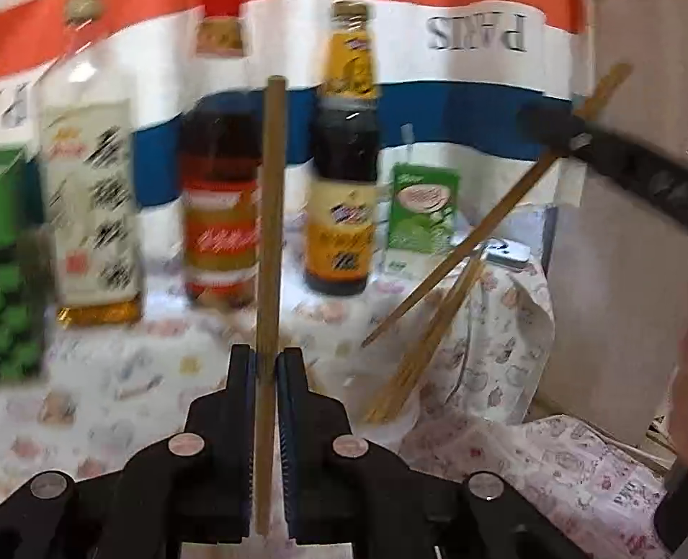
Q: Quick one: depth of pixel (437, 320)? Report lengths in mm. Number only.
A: 347
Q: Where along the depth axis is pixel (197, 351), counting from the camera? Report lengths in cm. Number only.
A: 30.4
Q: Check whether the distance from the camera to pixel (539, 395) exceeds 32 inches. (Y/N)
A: N
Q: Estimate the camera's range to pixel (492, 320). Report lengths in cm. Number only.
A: 47.2
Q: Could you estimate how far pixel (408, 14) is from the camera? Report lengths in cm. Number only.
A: 36.1
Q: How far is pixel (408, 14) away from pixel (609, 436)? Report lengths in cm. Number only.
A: 50.7
